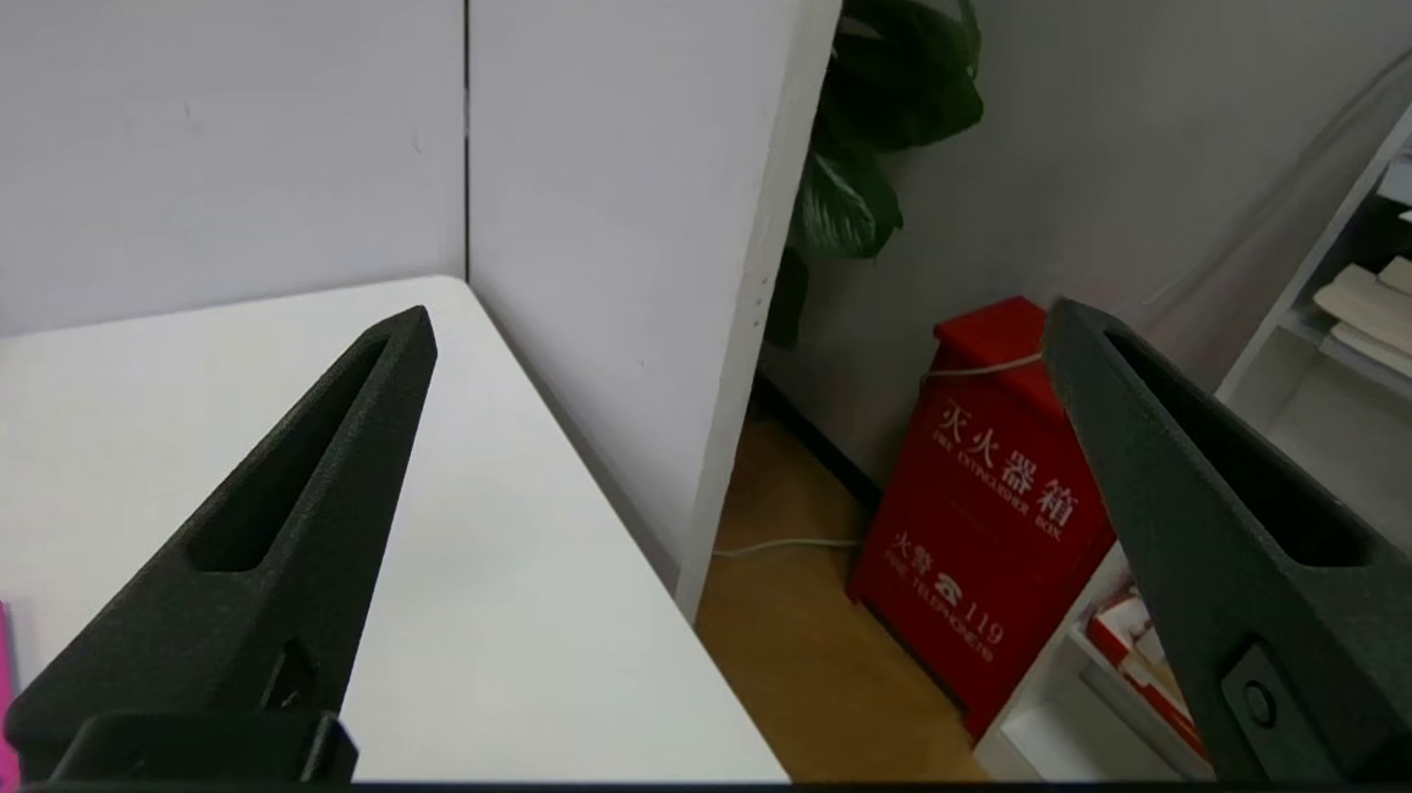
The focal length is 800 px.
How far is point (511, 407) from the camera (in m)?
0.656
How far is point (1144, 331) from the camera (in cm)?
107.0
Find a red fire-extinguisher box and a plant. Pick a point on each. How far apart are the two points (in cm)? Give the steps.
Red fire-extinguisher box: at (989, 524), depth ≈ 114.7 cm
Plant: at (893, 98), depth ≈ 83.7 cm
Difference across the image ≈ 55.8 cm
Depth difference = 114.7 − 83.7 = 31.0 cm
Total distance = √(difference across the image² + depth difference²) = √(55.8² + 31.0²) = 63.8 cm
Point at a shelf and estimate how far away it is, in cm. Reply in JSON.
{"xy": [1386, 375], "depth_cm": 66.5}
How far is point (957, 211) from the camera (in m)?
1.278
